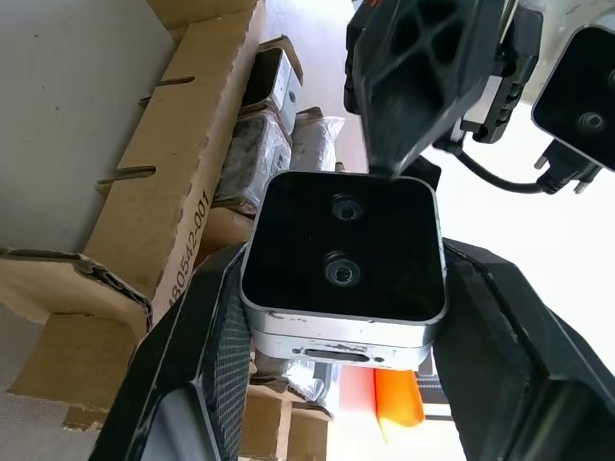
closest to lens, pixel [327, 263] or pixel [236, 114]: pixel [327, 263]
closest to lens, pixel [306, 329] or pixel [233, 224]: pixel [306, 329]
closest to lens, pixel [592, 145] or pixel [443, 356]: pixel [443, 356]
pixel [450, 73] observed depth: 0.08 m
